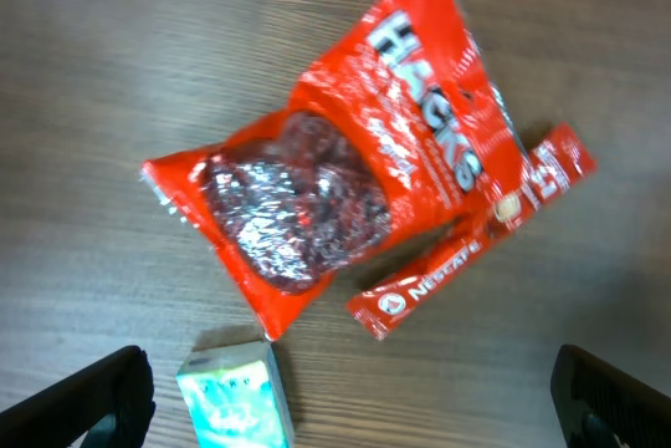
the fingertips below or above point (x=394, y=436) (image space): above
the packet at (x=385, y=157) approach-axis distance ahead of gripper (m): 0.108
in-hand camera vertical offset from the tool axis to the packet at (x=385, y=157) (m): 0.019 up
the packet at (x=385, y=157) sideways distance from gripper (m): 0.016 to the right
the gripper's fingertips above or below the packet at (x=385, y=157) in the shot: below
